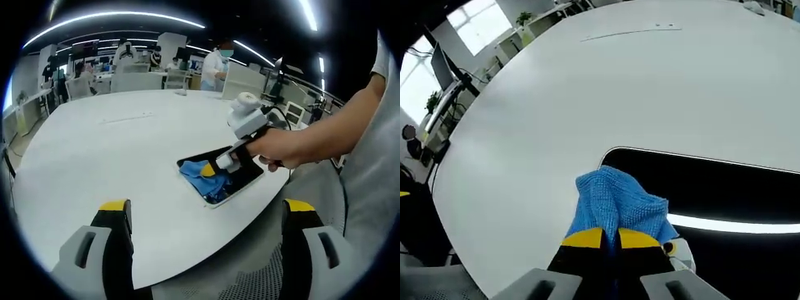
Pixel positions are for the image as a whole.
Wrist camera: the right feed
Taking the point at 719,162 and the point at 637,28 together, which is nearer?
the point at 719,162

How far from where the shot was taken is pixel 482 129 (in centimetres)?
35.6

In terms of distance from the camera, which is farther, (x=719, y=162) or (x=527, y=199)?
(x=527, y=199)

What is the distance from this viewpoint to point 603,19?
0.531m

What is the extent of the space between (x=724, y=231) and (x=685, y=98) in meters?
0.155

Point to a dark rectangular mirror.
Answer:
(723, 198)

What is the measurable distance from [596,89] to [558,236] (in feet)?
0.686

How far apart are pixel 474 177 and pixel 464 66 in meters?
4.766

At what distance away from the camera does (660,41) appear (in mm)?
286

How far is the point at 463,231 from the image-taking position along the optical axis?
0.199 meters

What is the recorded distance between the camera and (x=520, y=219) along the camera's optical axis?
176mm

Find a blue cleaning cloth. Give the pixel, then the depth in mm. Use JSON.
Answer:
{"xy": [612, 198], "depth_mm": 119}

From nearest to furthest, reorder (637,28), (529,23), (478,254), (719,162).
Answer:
(719,162) < (478,254) < (637,28) < (529,23)

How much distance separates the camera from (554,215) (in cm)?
16.4

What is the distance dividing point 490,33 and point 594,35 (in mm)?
4978

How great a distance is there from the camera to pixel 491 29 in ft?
10.360

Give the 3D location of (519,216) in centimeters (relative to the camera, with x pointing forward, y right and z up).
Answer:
(17.8, -9.6, -7.9)

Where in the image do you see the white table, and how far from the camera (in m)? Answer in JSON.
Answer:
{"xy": [657, 75], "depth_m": 0.227}

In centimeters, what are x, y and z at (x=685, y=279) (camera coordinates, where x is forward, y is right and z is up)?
(4.8, 3.5, -5.2)

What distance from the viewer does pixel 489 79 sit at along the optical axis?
11.478 feet
